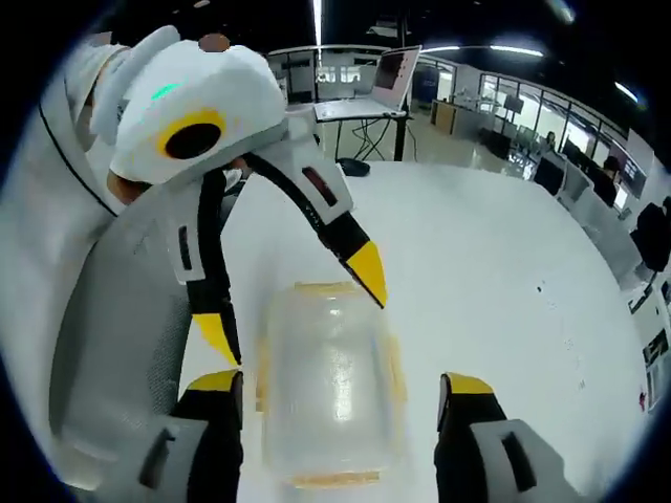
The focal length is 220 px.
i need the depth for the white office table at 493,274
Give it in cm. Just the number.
30.8
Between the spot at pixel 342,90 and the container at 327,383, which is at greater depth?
spot at pixel 342,90
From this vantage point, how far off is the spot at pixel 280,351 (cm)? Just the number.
24.3
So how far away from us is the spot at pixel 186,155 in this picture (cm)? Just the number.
6.3
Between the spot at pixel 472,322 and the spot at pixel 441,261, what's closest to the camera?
spot at pixel 472,322
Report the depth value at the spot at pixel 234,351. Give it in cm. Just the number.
13.7
